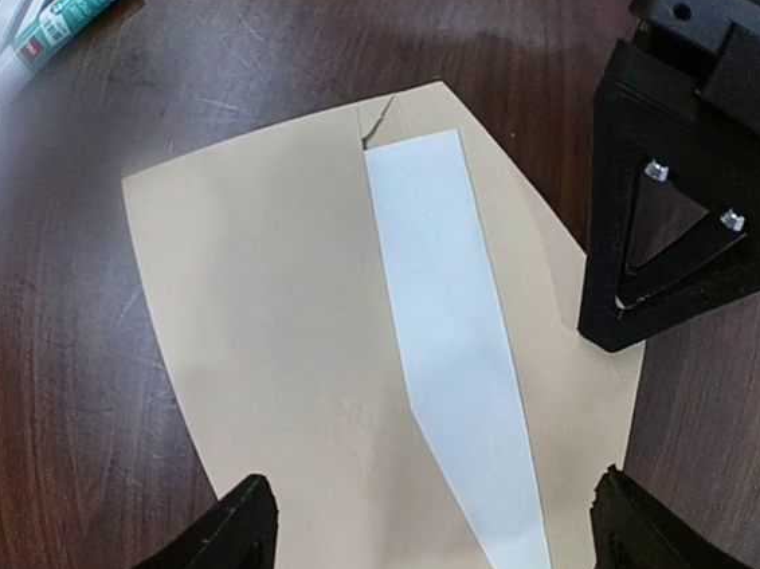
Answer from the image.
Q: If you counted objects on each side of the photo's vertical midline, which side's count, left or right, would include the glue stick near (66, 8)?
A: Left.
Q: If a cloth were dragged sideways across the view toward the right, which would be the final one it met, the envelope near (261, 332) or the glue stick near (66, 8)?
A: The envelope.
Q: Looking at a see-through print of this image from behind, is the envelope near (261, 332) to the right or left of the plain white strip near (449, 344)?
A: Right.
